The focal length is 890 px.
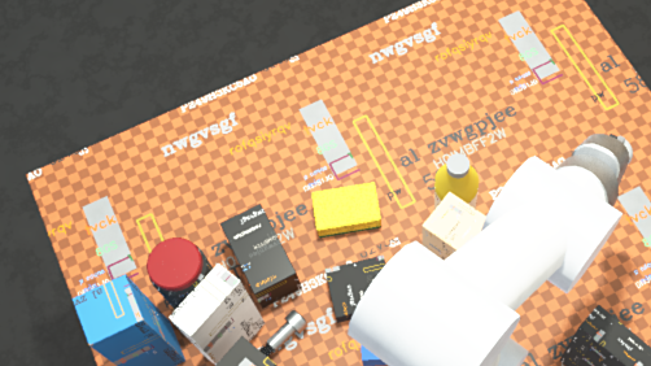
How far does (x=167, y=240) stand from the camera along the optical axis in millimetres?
1181

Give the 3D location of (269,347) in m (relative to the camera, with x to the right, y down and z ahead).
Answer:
(-0.077, 0.226, 1.237)

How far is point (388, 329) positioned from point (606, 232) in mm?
257

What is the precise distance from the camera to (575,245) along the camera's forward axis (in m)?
0.803

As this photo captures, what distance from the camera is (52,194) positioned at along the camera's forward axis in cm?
139.7

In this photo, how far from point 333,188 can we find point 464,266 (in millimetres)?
613

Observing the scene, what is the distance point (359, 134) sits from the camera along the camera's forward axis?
1.387 m

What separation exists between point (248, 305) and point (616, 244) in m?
0.537

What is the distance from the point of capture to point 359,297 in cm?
124.8

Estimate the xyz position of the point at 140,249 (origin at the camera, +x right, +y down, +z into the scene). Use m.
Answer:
(-0.271, 0.099, 1.343)

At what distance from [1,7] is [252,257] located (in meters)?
1.397

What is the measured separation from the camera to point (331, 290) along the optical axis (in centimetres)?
125.7

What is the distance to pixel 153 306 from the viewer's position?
3.956 feet

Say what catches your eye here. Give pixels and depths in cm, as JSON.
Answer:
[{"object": "jar", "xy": [177, 269], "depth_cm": 116.3}, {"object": "box", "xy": [218, 314], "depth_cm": 111.4}]

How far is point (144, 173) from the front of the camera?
1.396 metres

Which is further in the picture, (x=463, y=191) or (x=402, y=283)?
(x=463, y=191)
